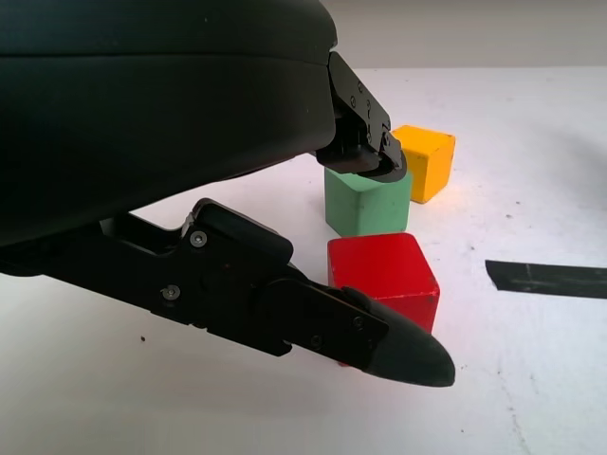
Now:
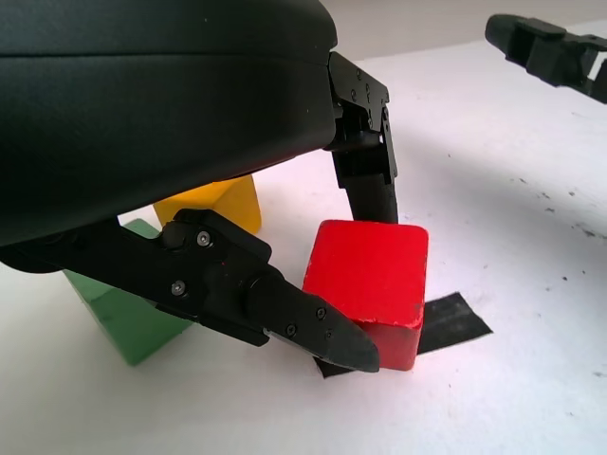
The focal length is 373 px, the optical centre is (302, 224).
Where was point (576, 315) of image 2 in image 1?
out of view
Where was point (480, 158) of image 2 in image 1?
out of view
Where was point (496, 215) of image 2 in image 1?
out of view
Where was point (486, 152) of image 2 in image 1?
out of view
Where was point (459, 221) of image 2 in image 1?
out of view
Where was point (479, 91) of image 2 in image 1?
out of view
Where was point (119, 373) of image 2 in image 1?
hidden
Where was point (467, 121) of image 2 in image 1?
out of view
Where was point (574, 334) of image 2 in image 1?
out of view
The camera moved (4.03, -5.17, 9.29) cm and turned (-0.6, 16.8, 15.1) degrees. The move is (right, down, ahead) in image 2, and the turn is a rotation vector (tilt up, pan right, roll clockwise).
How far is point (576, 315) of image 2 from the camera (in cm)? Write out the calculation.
In image 1: out of view, so can't triangulate
Estimated depth ≈ 19.1 cm
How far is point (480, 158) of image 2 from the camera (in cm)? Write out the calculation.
In image 1: out of view, so can't triangulate
Estimated depth ≈ 31.7 cm
